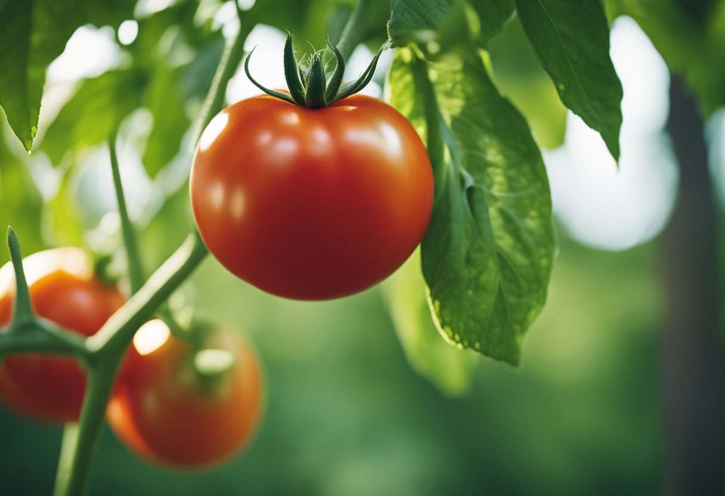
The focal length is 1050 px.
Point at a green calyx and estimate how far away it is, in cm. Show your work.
Pixel: (315, 77)
Edges: (248, 77), (372, 76)
Size in pixels = sqrt((372 - 248)**2 + (77 - 76)**2) = 124 px
Real size ~ 3.7 cm
Depth = focal length * real size / size in pixels = 1050 * 3.7 / 124 = 31.3 cm
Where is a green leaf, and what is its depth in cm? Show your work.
Pixel: (479, 204)
Edges: (449, 53), (512, 365)
Size in pixels = sqrt((512 - 449)**2 + (365 - 53)**2) = 318 px
Real size ~ 10.2 cm
Depth = focal length * real size / size in pixels = 1050 * 10.2 / 318 = 33.7 cm
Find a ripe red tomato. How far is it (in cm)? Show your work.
Pixel: (312, 195)
Edges: (192, 191), (431, 197)
Size in pixels = sqrt((431 - 192)**2 + (197 - 191)**2) = 239 px
Real size ~ 6.8 cm
Depth = focal length * real size / size in pixels = 1050 * 6.8 / 239 = 29.9 cm
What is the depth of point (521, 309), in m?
0.34
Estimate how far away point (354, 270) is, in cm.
30.2
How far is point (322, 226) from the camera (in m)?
0.29
